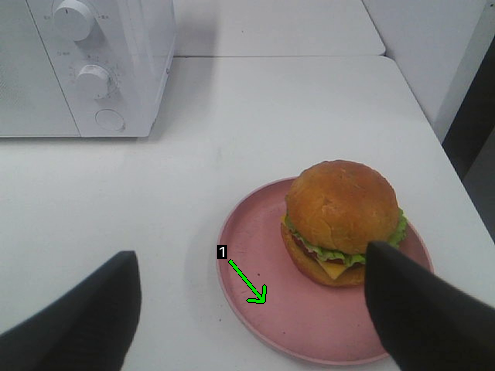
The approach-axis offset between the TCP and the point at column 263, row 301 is 20.9 cm.
